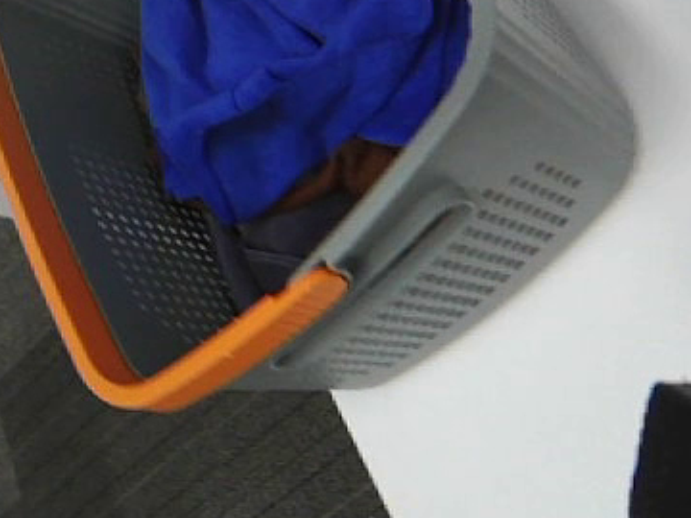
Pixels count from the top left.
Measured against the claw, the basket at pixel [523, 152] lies right.
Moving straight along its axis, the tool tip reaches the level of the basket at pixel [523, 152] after 11 inches.
